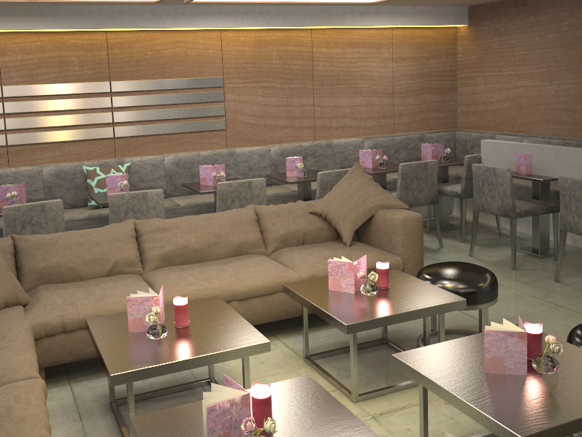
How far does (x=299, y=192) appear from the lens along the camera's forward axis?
221 inches

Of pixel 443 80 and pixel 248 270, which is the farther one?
pixel 443 80

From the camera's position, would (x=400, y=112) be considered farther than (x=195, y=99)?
Yes

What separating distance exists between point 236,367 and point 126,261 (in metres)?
0.90

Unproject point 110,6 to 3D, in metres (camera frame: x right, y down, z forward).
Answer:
(-1.54, -1.81, 5.31)

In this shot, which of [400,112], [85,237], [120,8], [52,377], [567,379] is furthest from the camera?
[400,112]

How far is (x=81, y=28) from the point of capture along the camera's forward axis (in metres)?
5.24

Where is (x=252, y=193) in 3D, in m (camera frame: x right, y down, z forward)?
(-0.29, -0.19, 4.78)

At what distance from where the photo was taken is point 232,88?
6.12m

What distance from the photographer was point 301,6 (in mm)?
6074

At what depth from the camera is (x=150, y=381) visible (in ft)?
10.9

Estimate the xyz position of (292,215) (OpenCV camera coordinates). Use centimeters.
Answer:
(1, -2, 422)

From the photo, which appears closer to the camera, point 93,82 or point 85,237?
point 85,237

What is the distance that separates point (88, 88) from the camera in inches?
217

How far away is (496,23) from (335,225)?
3.63 metres

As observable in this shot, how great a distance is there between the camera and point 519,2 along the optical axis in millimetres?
6277

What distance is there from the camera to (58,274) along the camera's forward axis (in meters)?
3.57

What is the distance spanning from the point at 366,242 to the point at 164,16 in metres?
2.79

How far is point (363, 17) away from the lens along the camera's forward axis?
20.9 ft

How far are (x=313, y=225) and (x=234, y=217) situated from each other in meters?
0.53

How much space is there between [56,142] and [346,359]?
3378mm

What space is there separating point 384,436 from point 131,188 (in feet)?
11.9

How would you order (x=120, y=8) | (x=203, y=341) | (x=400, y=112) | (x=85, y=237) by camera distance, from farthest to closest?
1. (x=400, y=112)
2. (x=120, y=8)
3. (x=85, y=237)
4. (x=203, y=341)
